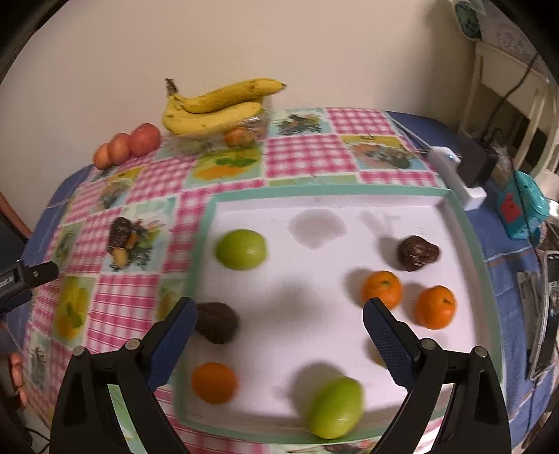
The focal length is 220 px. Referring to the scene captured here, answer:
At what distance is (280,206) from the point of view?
23.7 centimetres

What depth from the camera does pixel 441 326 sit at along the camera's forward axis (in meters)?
0.129

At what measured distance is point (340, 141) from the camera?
0.313 m

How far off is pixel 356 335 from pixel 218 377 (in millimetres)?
114

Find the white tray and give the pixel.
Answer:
[465, 224]

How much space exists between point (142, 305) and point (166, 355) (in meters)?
0.167

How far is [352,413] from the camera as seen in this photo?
0.329ft

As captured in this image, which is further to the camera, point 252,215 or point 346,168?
point 346,168

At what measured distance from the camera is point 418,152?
0.953 feet

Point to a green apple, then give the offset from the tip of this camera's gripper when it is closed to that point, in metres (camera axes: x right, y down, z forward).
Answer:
(336, 407), offset (0.036, 0.071, -0.026)

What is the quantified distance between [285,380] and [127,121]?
0.626 metres

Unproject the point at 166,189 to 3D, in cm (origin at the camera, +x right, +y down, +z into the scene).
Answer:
(-17.1, -7.7, 28.8)

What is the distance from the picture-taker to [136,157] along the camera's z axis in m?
0.386

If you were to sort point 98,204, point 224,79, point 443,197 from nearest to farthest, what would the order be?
point 443,197
point 98,204
point 224,79

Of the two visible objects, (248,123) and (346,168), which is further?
(248,123)

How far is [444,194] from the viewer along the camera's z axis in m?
0.200

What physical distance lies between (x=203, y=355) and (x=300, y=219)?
167mm

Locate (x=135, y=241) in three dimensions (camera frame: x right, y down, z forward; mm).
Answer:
(-197, 3, 248)

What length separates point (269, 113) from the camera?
0.302 m

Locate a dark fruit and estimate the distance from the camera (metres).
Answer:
(217,321), 0.151 metres
